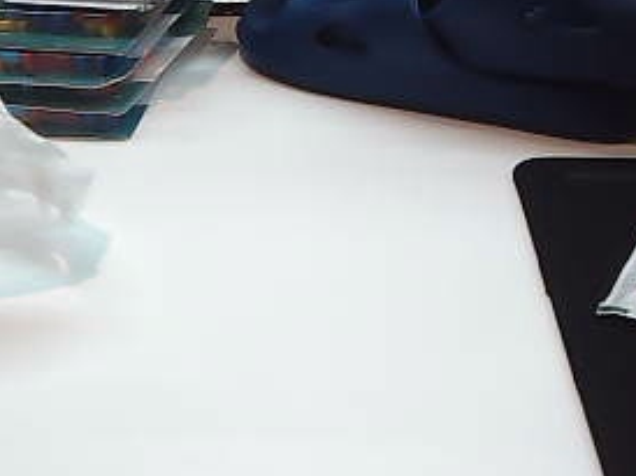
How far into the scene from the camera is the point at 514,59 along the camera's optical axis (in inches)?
21.87

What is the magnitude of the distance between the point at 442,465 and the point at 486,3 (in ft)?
0.949

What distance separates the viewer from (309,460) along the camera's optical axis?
1.145ft

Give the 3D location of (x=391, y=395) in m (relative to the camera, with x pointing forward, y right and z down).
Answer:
(0.378, 0.026, 0.056)

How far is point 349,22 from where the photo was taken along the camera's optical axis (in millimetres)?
600

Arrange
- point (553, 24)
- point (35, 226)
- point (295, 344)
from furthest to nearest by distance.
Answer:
point (553, 24), point (35, 226), point (295, 344)

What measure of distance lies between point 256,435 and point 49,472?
0.226 ft

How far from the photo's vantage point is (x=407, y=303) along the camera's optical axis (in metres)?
0.430

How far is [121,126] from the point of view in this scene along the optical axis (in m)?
0.577

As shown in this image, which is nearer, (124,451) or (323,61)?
(124,451)

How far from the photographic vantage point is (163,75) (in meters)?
0.648

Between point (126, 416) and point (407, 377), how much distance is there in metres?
0.102

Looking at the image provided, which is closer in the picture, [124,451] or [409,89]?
[124,451]

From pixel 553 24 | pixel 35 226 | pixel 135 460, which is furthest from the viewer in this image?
pixel 553 24

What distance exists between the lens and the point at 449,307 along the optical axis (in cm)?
42.6

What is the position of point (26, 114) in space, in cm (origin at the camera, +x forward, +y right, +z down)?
(58.0, -16.2, -6.9)

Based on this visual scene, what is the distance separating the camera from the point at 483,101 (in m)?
0.573

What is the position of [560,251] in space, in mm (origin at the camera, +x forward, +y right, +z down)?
(459, 104, 6)

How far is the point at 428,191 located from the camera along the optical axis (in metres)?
0.513

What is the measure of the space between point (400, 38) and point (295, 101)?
7.3cm

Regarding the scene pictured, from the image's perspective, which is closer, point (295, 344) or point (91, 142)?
point (295, 344)

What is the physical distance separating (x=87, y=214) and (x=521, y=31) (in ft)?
0.790

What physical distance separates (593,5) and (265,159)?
180mm
